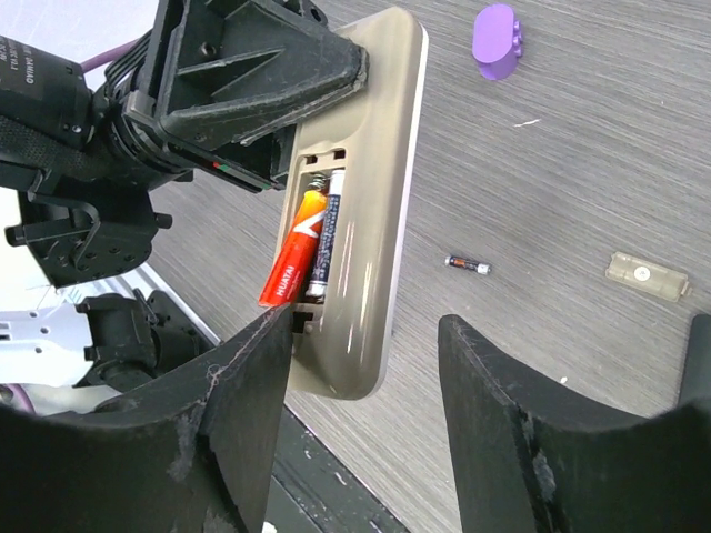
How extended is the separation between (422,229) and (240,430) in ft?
1.328

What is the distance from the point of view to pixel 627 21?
43.2 cm

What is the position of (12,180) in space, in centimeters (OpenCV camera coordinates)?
(-17.5, -4.4, 25.0)

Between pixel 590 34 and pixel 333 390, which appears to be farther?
pixel 590 34

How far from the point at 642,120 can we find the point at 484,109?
143mm

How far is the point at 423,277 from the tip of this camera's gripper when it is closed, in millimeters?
328

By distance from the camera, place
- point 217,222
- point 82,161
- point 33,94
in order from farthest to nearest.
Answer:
point 217,222, point 82,161, point 33,94

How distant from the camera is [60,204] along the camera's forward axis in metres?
0.272

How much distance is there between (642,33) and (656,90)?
5.9cm

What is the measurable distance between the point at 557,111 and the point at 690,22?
0.129m

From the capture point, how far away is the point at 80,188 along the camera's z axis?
0.275 meters

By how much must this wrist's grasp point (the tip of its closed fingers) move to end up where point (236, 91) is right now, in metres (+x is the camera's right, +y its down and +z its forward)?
(-0.048, -0.084, 0.035)

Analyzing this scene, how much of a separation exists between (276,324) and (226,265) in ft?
1.581

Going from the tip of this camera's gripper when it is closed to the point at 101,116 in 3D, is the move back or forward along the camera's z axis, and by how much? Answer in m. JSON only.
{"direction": "forward", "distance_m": 0.102}

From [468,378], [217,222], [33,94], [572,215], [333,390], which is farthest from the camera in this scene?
[217,222]

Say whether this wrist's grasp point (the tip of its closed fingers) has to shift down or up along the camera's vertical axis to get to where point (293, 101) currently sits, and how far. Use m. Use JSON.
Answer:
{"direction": "up", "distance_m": 0.073}

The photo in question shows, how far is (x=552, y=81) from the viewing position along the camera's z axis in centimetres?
45.2

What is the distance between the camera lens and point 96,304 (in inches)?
18.45

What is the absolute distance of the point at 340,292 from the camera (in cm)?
14.8

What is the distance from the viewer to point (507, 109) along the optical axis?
1.536 feet

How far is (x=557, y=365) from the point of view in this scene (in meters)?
0.399

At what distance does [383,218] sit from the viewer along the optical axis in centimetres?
14.8

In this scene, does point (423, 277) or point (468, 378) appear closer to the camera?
point (468, 378)

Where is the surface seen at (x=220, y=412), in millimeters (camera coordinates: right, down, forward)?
(-22, 24, 81)

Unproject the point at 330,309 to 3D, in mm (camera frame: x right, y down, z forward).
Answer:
(-8, 13, 149)

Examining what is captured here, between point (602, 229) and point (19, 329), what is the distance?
50.0 cm

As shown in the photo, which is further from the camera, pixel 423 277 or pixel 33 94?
pixel 423 277
